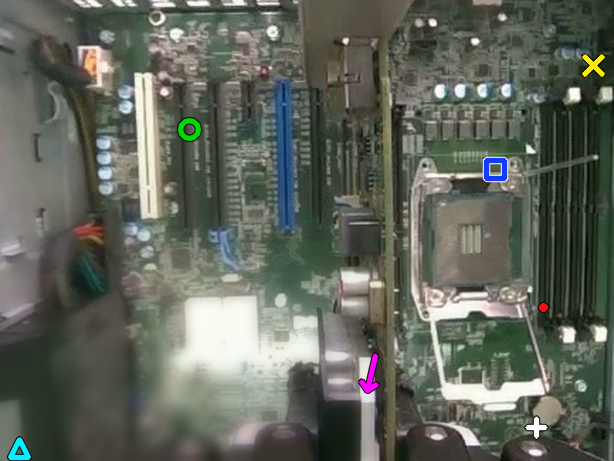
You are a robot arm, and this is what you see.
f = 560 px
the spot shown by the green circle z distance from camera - 34cm
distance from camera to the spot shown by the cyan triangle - 23cm
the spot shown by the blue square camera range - 35cm
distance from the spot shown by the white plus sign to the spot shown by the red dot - 8cm
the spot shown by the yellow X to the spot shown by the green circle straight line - 25cm
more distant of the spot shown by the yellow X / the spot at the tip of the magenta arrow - the spot shown by the yellow X
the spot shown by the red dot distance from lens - 35cm
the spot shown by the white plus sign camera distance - 36cm
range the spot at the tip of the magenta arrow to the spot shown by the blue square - 26cm
